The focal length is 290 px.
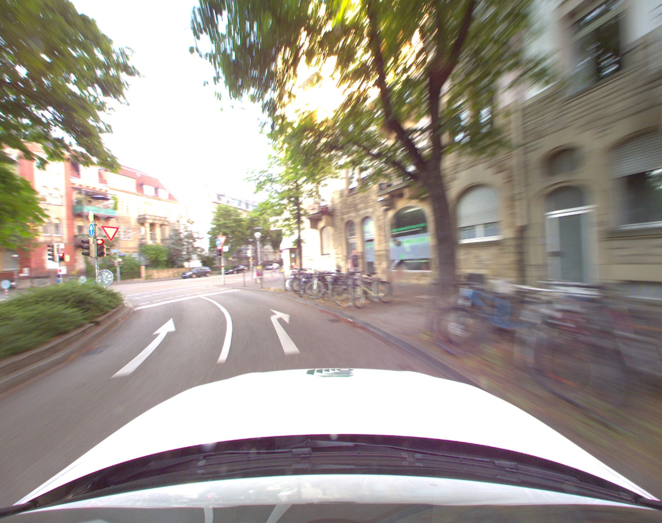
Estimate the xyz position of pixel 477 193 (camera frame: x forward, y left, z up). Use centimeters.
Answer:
(1038, -525, 242)

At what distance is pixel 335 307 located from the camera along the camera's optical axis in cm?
881

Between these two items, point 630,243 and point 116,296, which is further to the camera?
point 116,296

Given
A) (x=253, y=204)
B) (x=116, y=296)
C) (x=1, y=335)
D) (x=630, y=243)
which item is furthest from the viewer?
(x=253, y=204)

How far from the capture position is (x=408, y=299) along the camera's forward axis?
9.30 meters

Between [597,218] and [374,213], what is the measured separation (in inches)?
390

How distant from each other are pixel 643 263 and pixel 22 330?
12.6 m

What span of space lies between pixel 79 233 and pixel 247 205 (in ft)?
122

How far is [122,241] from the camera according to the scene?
43.0 m

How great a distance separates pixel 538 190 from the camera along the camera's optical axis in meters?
8.19

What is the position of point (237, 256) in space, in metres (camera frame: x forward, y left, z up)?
(70.23, 23.16, 1.20)

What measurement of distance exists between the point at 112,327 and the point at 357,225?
41.4 ft

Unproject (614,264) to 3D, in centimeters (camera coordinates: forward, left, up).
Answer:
(665, -645, -5)

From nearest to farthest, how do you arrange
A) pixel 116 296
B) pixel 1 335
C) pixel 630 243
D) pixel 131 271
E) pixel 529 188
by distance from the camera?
pixel 1 335 → pixel 630 243 → pixel 529 188 → pixel 116 296 → pixel 131 271

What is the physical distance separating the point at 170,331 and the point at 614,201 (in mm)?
11038

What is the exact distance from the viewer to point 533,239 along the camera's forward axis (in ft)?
27.6

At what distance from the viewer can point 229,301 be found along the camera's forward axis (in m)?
12.1

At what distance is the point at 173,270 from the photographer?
148 ft

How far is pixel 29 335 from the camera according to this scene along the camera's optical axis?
5298 mm

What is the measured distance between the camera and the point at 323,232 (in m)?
20.5

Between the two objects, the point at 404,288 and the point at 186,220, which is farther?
the point at 186,220

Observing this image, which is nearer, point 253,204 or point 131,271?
point 131,271

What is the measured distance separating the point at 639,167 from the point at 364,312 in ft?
22.4
